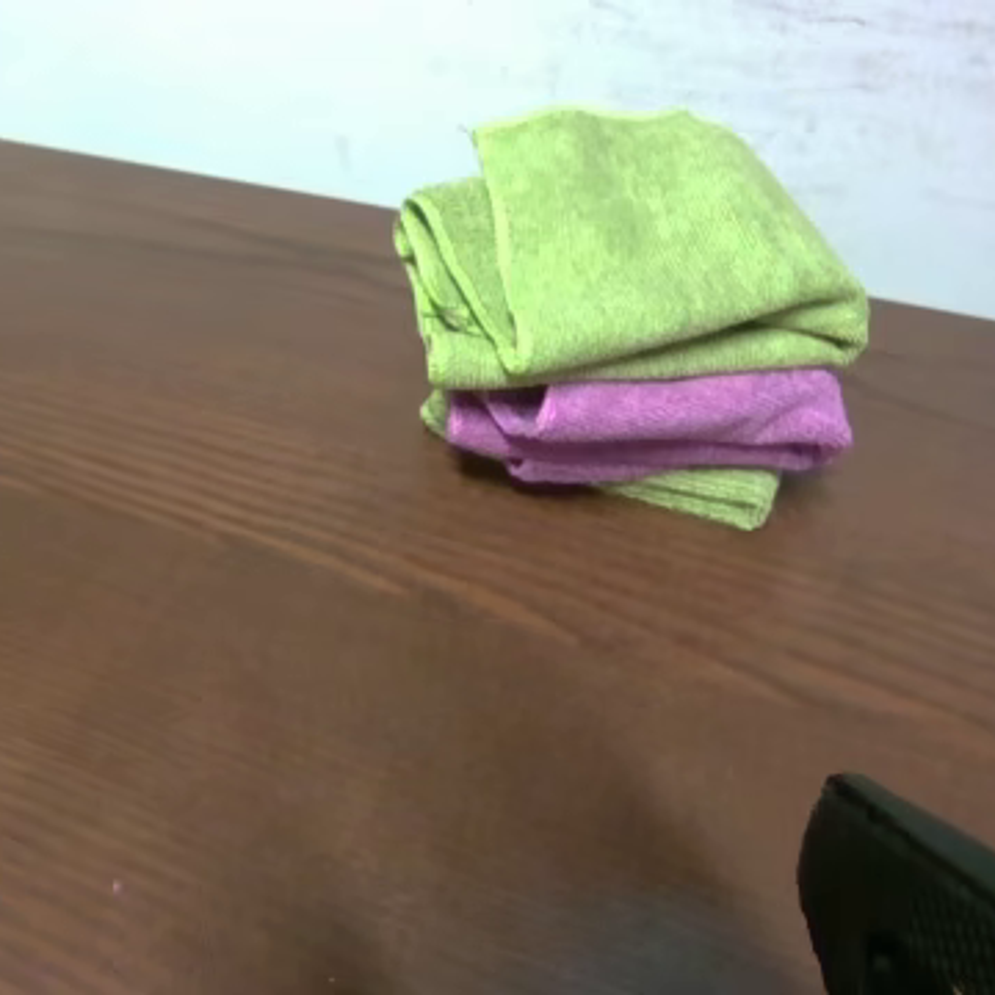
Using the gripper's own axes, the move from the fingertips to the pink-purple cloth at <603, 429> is 79 mm to the right, 48 mm down and 231 mm forward.
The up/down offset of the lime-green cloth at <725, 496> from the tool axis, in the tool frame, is 85 mm down.
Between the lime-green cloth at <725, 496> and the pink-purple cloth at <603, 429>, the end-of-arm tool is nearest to the pink-purple cloth.
